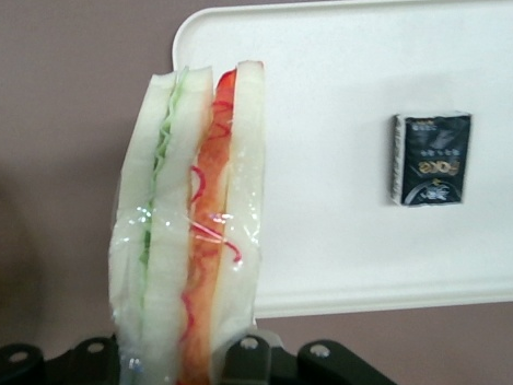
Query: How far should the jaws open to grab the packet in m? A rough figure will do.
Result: 0.06
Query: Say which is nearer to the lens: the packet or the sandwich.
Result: sandwich
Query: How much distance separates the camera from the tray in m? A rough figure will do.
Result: 0.38
